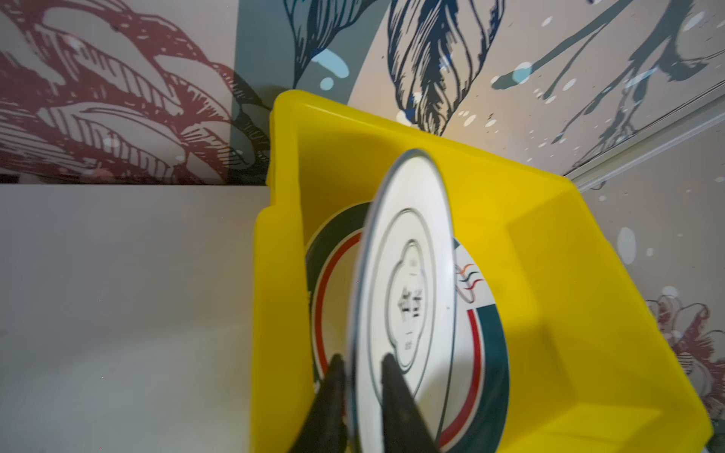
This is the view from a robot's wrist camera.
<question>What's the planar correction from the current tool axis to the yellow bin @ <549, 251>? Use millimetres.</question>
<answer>Aligning the claw with the yellow bin @ <549, 251> in the end effector's frame takes 242 mm to the right and 90 mm down.</answer>
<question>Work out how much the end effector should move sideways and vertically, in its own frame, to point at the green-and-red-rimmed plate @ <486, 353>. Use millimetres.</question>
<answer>Go 109 mm to the right and 106 mm down.</answer>
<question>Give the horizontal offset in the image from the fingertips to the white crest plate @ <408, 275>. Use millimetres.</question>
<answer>My estimate is 28 mm to the right.</answer>
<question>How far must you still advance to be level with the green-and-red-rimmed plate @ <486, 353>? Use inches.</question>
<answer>Approx. 3.4 in.</answer>
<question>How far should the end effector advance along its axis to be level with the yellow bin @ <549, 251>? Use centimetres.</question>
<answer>Close to 21.1 cm.</answer>
